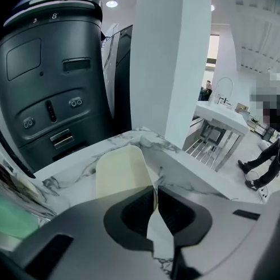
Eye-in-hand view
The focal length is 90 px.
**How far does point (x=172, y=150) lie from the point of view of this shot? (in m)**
0.134 m

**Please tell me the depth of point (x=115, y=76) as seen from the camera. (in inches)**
22.4 in

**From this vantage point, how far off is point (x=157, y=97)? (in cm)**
24.9 cm

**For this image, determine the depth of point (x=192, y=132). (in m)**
1.107 m

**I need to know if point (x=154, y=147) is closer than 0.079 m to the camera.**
no

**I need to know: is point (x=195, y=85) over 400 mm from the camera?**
no

